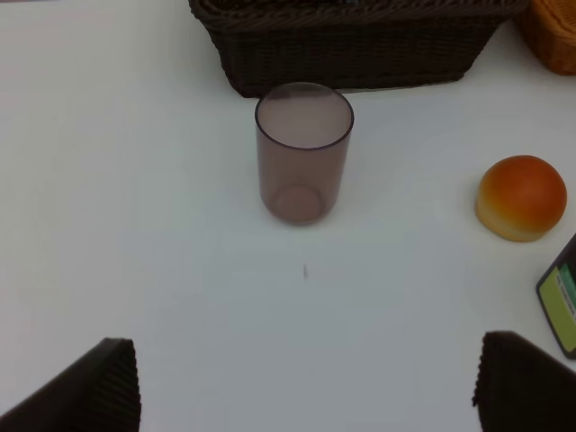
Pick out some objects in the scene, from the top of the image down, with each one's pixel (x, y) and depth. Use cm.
dark brown wicker basket: [262, 45], 46.2 cm
translucent brown cup: [303, 130], 40.1 cm
orange bread bun: [519, 198], 40.5 cm

